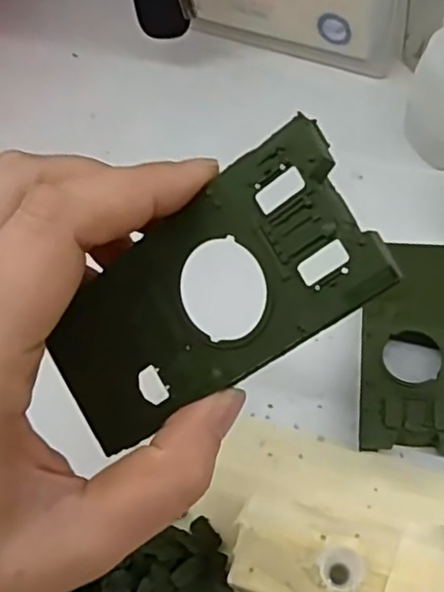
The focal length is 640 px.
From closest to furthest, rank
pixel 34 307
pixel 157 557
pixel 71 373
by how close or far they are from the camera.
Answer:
1. pixel 34 307
2. pixel 71 373
3. pixel 157 557

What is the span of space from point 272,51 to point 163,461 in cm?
32.8

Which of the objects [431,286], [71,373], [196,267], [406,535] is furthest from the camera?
[431,286]

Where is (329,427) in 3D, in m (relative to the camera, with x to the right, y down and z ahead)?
(0.048, 0.060, 0.281)

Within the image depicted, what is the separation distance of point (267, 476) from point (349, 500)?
0.121 ft

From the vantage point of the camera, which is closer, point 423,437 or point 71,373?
point 71,373

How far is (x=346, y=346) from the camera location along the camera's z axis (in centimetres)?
30.2

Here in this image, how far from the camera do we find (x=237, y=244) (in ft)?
0.528

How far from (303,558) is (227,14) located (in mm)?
317

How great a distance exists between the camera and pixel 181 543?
0.851ft

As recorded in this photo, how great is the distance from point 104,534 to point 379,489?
14.7 centimetres

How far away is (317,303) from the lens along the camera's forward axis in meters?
0.152

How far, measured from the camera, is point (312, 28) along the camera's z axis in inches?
14.93

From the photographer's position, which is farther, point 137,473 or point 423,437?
point 423,437

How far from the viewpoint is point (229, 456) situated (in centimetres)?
27.8

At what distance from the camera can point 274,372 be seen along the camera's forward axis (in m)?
0.297

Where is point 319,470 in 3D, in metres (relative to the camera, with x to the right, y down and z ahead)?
(0.043, 0.077, 0.272)

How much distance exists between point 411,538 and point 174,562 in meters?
0.096

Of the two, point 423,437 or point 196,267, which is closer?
point 196,267

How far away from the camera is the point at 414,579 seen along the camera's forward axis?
0.214 meters

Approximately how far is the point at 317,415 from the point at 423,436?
0.050 meters

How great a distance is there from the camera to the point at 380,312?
285mm

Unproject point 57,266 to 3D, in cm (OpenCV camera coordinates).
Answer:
(-3.6, -0.6, 14.4)
